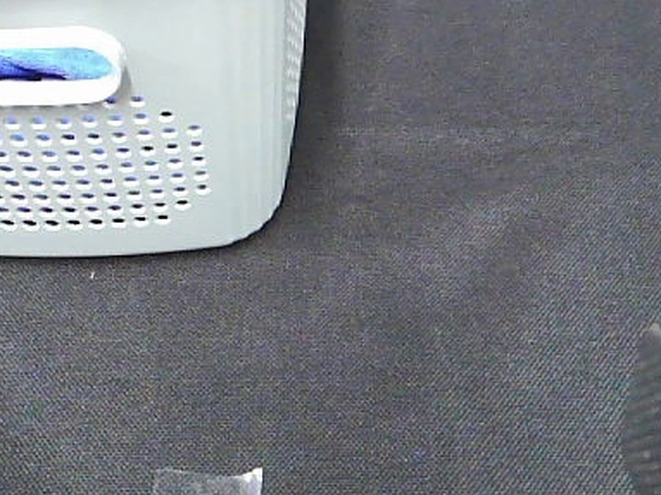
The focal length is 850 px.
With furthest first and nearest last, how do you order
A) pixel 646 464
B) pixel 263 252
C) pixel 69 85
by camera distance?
pixel 263 252, pixel 69 85, pixel 646 464

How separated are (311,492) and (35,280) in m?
0.169

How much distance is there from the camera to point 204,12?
292 mm

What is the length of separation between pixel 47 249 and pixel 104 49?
143mm

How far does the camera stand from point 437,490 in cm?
36.3

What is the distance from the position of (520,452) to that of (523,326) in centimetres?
6.0

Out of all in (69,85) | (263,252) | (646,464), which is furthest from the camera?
(263,252)

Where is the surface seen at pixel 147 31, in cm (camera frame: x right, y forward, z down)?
(-6.5, 29.3, -7.6)

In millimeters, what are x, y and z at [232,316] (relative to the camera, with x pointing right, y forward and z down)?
(-47, 407, 33)

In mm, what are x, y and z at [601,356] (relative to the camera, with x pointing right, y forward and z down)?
(122, 400, 48)

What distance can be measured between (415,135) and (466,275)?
94 millimetres

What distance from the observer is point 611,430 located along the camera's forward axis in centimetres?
38.0

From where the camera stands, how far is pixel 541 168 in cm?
46.3

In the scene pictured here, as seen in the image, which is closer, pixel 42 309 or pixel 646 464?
pixel 646 464

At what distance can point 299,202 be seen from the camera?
0.446 meters

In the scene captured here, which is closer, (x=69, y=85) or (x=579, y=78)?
(x=69, y=85)

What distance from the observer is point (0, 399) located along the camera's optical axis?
1.248 ft

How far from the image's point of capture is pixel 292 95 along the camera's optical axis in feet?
1.390

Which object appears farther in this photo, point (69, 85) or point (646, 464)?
point (69, 85)

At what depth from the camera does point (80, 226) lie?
0.392m

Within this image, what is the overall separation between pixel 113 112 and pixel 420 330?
0.174m

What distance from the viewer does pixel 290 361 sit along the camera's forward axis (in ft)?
1.293

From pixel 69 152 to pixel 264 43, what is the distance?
9.3cm
